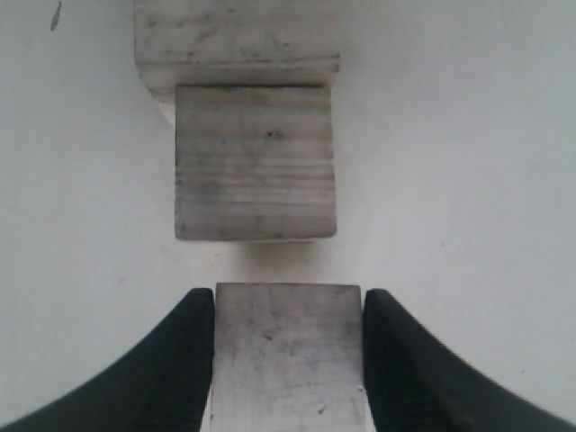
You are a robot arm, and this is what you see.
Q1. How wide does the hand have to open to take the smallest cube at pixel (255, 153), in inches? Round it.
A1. 2 in

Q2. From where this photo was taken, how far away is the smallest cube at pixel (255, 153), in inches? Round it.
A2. 5 in

